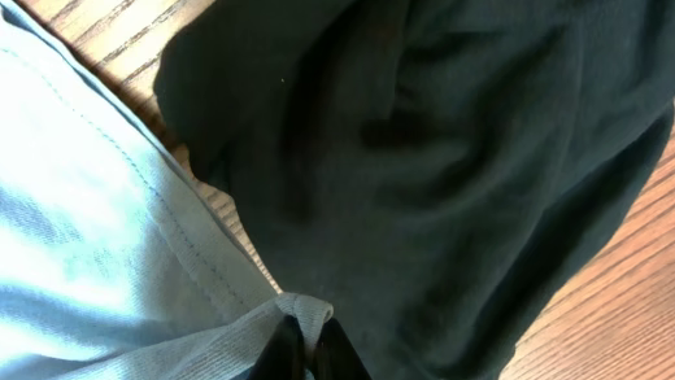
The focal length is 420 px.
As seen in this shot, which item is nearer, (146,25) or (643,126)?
(146,25)

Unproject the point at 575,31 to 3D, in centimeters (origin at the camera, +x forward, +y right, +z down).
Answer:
(12.7, 6.9, -4.6)

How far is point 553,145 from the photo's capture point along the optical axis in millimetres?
139

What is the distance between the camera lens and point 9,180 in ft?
0.43

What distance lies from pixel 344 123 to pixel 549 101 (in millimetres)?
64

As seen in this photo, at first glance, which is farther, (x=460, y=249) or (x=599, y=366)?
(x=599, y=366)

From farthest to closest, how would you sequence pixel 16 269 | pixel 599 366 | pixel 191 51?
pixel 599 366, pixel 16 269, pixel 191 51

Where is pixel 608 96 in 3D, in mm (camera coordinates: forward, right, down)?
(140, 87, -30)

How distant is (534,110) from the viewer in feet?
0.44

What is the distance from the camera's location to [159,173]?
0.14 meters

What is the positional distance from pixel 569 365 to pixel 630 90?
159 mm

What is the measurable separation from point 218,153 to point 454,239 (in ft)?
0.31

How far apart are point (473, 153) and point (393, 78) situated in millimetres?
40

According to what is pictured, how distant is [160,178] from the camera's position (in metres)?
0.14

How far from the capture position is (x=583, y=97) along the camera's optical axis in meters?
0.14

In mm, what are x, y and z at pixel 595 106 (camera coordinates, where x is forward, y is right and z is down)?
(142, 83, -27)

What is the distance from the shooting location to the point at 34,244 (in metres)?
0.14

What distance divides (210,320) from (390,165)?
3.46 inches

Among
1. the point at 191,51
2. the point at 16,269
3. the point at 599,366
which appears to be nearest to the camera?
the point at 191,51

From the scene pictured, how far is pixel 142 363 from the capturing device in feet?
0.49

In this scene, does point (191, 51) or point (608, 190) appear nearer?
point (191, 51)

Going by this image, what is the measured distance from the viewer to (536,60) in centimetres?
13.2

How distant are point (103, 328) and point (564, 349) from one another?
221mm
